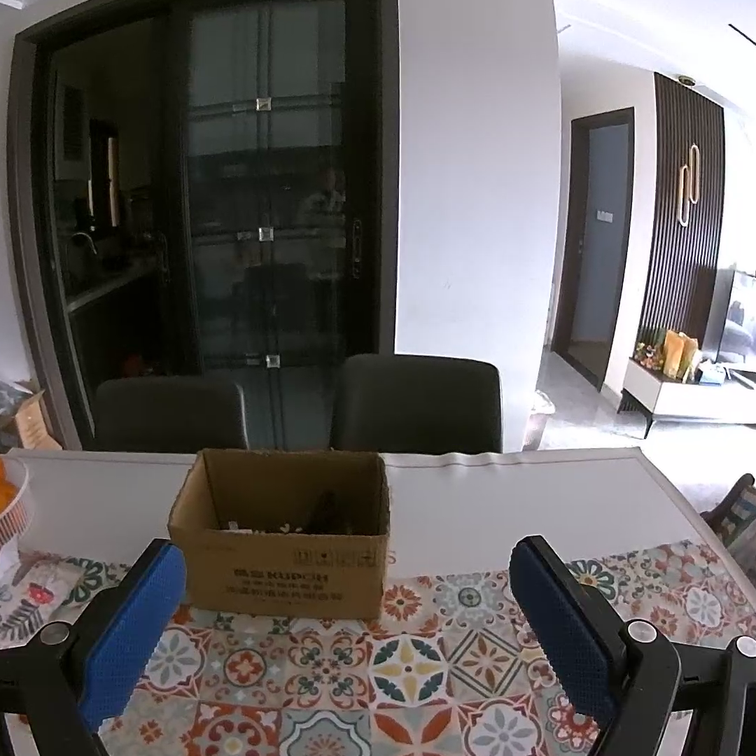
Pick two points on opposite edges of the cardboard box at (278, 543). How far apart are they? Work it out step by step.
Actual span: about 20.6 cm
Edges: (274, 617), (283, 452)
Apparent span = sqrt((283 - 274)^2 + (617 - 452)^2) = 165 px
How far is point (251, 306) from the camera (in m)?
1.607
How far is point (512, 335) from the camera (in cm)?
155.3
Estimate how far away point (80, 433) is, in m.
1.888
